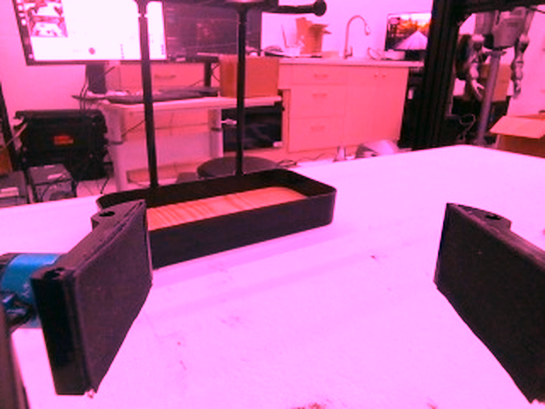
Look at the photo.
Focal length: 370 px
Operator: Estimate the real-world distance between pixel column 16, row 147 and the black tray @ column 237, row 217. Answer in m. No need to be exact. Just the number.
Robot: 2.7
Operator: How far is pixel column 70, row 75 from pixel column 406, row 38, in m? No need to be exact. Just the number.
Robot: 2.9
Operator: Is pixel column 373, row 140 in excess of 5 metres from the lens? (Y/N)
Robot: N.
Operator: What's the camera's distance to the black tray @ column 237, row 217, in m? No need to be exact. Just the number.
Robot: 0.3
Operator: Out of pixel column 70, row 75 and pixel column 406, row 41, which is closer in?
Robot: pixel column 70, row 75
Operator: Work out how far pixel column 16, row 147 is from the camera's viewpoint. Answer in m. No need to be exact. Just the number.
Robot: 2.3
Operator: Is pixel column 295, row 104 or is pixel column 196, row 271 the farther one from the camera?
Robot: pixel column 295, row 104
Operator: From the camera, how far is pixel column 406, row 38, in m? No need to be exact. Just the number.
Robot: 3.5
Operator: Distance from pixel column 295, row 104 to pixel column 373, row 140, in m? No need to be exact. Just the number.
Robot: 1.0
